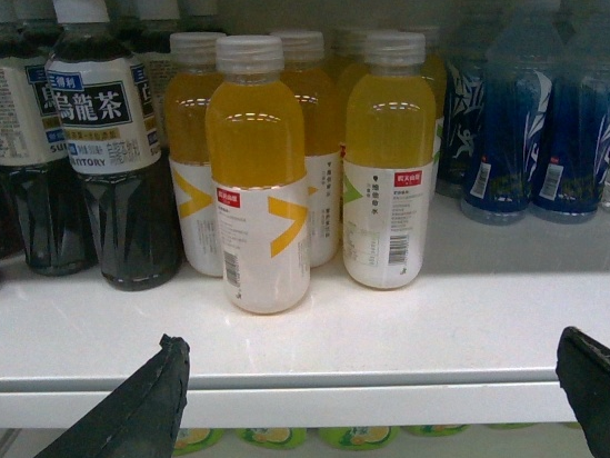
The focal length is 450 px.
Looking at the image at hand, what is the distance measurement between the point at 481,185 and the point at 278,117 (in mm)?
268

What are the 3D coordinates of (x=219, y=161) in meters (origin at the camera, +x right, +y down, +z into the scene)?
(-0.053, -0.042, 0.285)

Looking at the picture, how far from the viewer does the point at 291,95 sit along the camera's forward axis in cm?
28.5

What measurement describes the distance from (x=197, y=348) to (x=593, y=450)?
260 millimetres

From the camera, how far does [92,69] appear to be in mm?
290

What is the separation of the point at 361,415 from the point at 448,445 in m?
0.266

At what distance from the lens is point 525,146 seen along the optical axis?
42.4 cm

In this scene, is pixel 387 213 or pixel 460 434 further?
pixel 460 434

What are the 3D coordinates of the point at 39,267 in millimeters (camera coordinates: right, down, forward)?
(-221, 33, 382)

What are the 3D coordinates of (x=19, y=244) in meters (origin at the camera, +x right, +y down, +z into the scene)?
(-0.258, 0.014, 0.416)

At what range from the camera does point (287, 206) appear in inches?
11.60

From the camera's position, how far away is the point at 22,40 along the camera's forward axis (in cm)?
33.1

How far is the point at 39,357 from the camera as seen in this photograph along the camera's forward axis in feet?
1.009

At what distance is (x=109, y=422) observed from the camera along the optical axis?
72mm

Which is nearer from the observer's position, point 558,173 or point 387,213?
point 387,213

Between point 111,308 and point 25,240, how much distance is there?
0.099 meters

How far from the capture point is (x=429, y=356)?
29.3 cm

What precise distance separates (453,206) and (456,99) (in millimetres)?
119

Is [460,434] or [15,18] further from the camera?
[460,434]

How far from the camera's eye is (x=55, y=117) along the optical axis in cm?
34.5

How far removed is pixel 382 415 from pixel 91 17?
1.040 ft
